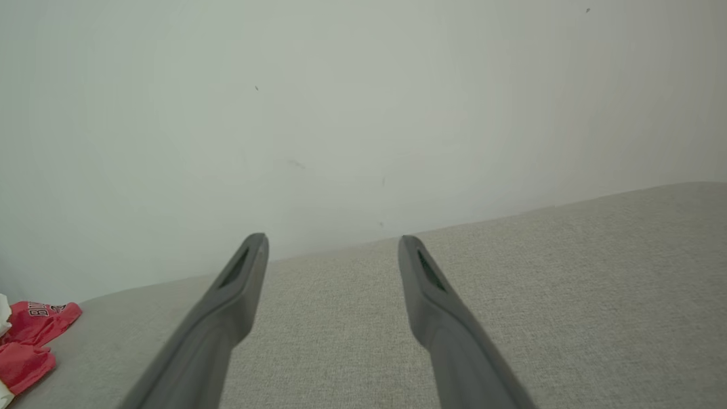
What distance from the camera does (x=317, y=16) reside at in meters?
0.547

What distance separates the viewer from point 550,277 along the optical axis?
0.297m

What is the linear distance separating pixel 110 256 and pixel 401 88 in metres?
0.844

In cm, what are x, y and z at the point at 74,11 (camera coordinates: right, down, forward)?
(-55.2, -37.0, 56.4)

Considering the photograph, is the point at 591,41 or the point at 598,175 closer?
the point at 591,41

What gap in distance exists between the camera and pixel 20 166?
2.367 ft

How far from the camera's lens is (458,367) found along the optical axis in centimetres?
7.1

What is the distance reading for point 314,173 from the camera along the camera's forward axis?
26.34 inches

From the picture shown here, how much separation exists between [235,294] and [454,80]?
0.574 m

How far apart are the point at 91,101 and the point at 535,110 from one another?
0.868 metres

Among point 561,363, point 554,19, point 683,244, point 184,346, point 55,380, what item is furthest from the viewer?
point 554,19

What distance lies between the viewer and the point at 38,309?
0.467 m

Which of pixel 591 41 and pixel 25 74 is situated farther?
pixel 25 74

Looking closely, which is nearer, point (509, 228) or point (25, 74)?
point (509, 228)

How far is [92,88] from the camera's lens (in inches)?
24.66

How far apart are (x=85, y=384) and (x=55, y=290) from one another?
87.0 cm

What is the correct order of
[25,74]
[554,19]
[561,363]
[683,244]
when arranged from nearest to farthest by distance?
[561,363] < [683,244] < [554,19] < [25,74]

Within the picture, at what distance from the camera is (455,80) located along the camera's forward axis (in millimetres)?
574

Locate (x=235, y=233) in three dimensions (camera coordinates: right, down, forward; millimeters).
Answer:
(-297, 67, 748)

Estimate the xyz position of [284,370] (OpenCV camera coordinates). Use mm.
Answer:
(-65, 135, 268)

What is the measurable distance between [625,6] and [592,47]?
0.069 m

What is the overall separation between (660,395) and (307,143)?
575mm

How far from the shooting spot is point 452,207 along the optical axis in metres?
0.680
